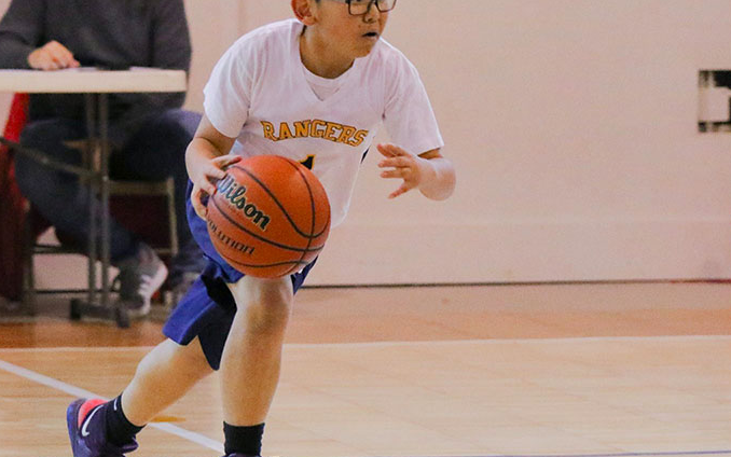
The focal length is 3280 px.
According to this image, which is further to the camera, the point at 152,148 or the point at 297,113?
the point at 152,148

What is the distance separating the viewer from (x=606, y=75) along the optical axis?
15.7 m

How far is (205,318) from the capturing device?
21.5 feet

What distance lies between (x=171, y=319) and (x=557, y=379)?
3839 mm

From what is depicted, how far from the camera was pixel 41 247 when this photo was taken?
531 inches

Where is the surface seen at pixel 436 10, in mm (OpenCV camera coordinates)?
(329, -1018, 15314)

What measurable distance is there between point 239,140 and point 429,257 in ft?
28.5

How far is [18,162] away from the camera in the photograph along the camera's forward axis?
1309 centimetres

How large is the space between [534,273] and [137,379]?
29.4 ft

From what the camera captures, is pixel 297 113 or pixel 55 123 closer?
pixel 297 113

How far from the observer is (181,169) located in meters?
13.0

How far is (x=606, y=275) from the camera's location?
1567cm

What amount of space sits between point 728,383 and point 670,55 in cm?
564

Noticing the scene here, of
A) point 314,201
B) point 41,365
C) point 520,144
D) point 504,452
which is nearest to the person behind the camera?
point 314,201

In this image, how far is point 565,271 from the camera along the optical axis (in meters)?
15.6

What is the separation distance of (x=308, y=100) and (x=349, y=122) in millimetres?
119

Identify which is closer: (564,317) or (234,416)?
(234,416)

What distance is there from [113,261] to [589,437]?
4.66m

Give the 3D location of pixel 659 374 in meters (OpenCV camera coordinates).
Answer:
(0.95, 0.47, 10.64)

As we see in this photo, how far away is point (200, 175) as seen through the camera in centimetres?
630

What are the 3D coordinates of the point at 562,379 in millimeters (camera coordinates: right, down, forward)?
(625, 481, 10449)

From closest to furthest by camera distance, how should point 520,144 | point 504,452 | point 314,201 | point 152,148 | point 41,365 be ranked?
1. point 314,201
2. point 504,452
3. point 41,365
4. point 152,148
5. point 520,144

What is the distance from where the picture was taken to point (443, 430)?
8857mm
